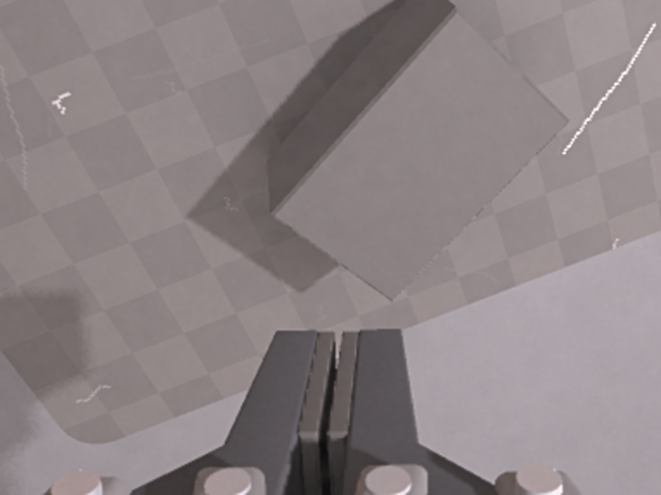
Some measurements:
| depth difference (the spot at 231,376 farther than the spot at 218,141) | 3.4 centimeters |
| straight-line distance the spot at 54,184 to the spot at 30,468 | 9.6 centimeters |
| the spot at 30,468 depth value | 24.6 centimeters |
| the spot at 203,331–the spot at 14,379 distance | 5.5 centimeters |
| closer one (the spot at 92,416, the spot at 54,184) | The spot at 54,184 |
